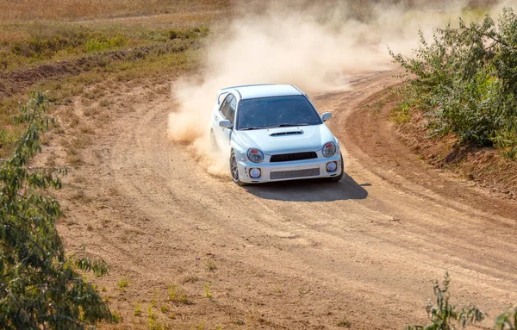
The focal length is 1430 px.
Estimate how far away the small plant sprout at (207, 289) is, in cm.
1748.4
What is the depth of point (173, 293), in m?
17.36
